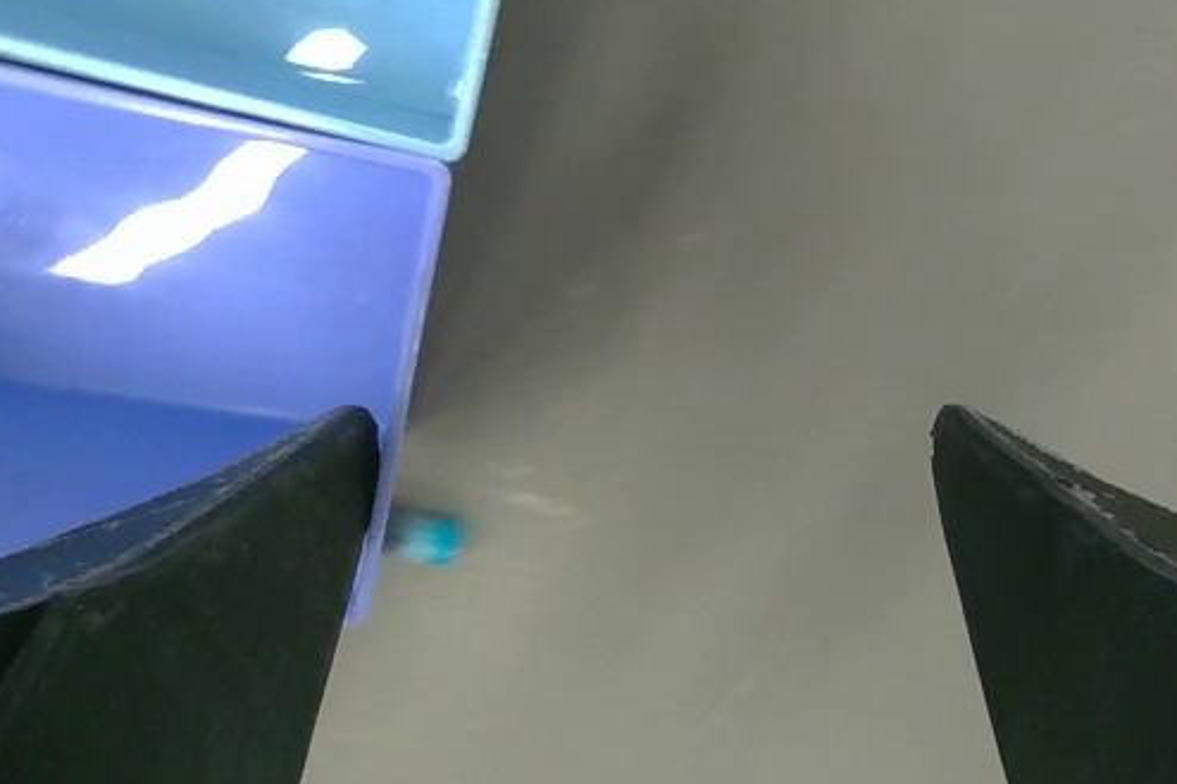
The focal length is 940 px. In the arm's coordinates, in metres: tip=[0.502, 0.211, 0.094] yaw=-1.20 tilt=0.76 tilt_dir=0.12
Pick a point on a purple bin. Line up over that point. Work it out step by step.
Purple bin: at (156, 291)
Spot straight below the gripper: (587, 342)
Gap right in the image ≈ -0.087 m
Gap up in the image ≈ 0.016 m
Image right, in the arm's axes = (cos(yaw), sin(yaw)) = (cos(-1.20), sin(-1.20)) = (0.362, -0.932)
Image up, in the arm's axes = (-sin(yaw), cos(yaw)) = (0.932, 0.362)
Move = gap right × image right + gap up × image up = -0.087 × (0.362, -0.932) + 0.016 × (0.932, 0.362) = (-0.017, 0.087) m
Goal = tip + move = (0.502, 0.211) + (-0.017, 0.087) = (0.485, 0.298) m
Length of the move = √((-0.017)² + 0.087²) = 0.089 m
Lined up before the move (within 0.02 m)? 0.089 ≥ 0.02, so no
